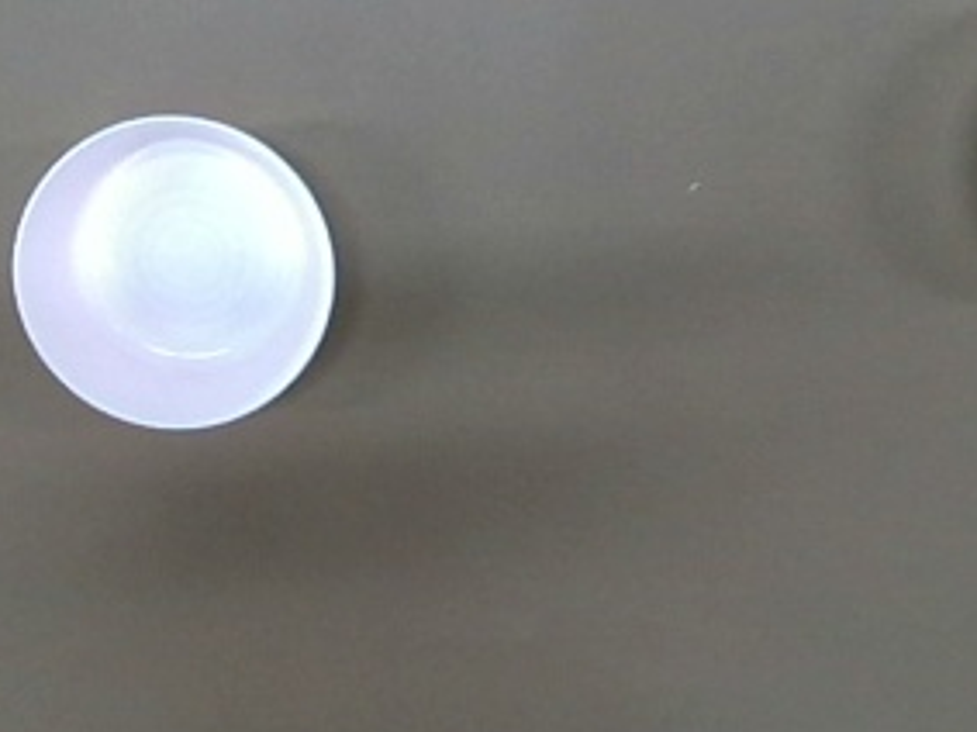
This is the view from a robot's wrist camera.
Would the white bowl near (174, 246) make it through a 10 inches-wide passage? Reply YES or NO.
YES

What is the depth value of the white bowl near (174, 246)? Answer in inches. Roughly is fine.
21 inches

